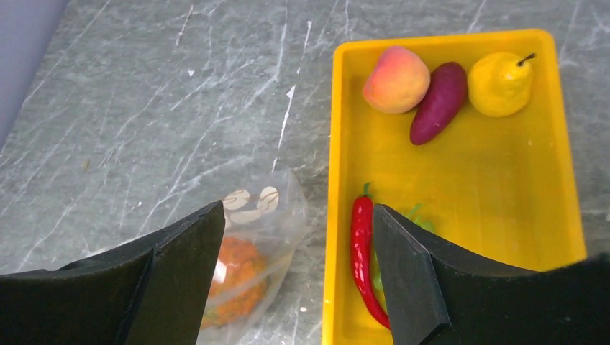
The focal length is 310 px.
<question>Report the distance the red chilli at (362, 203) lies ahead of the fingertips along the gripper's heading. (in centimetres) Roughly is fine.</question>
<answer>13</answer>
<question>Tell me the gap between the fingertips and the yellow tray at (488, 176). (in centimetres) Roughly is fine.</question>
<answer>32</answer>
<question>Does the end effector have to travel left to line up with the red chilli at (362, 203)? True or false?</question>
<answer>false</answer>
